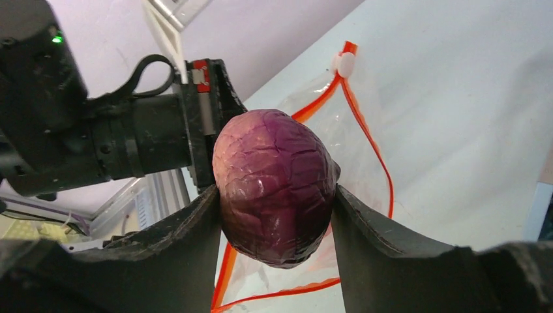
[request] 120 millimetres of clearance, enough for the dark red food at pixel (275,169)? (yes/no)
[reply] yes
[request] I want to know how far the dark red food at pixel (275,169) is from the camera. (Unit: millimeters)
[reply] 113 millimetres
